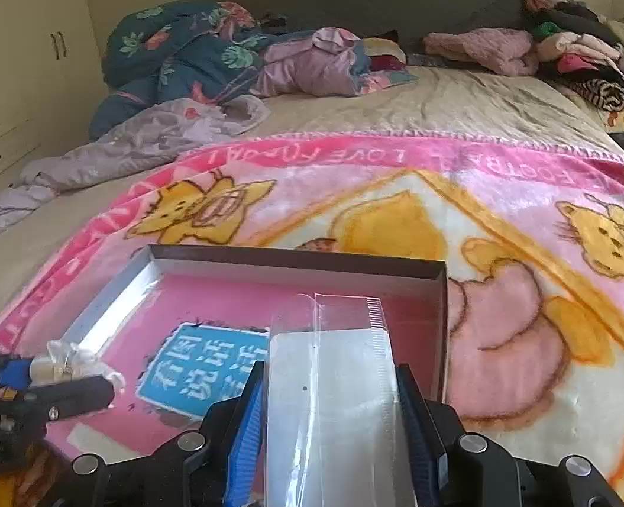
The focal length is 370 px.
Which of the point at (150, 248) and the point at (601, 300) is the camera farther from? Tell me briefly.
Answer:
My answer is the point at (150, 248).
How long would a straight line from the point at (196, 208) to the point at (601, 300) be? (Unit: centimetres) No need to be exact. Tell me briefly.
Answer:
About 50 centimeters apart.
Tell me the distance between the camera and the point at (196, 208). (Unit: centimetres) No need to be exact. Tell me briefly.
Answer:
50 centimeters, roughly.
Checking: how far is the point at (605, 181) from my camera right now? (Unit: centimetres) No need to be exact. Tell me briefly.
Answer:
Close to 41 centimeters.
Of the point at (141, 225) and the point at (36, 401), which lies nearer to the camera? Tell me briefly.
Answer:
The point at (36, 401), I think.
